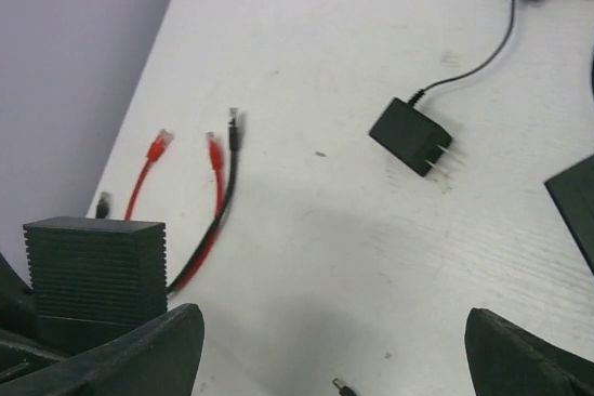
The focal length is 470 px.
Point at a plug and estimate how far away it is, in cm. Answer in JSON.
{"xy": [411, 135], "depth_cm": 32.5}
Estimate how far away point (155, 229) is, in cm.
24.5
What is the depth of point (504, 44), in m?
0.327
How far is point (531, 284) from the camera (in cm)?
28.1
